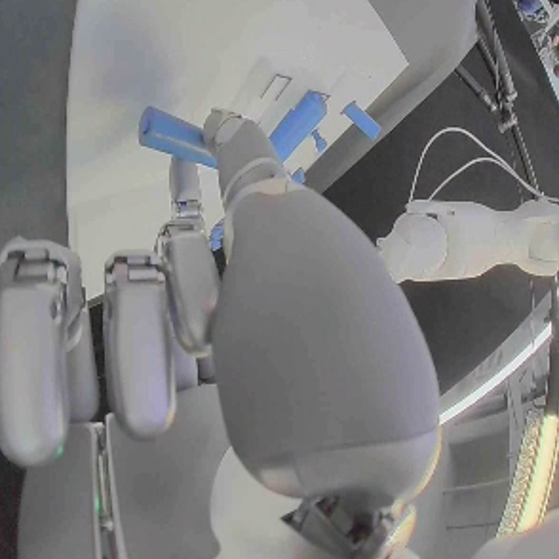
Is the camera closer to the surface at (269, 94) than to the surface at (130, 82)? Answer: No
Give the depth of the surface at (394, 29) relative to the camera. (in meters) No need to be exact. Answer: 0.19
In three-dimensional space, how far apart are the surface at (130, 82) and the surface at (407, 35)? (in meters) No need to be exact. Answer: 0.29
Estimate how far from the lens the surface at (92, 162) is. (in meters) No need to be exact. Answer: 0.11
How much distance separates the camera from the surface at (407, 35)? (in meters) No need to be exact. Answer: 0.22
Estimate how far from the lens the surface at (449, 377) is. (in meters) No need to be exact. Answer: 1.13
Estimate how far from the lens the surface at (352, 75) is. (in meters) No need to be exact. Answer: 0.22
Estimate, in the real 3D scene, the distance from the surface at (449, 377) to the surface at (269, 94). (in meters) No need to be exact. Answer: 1.40
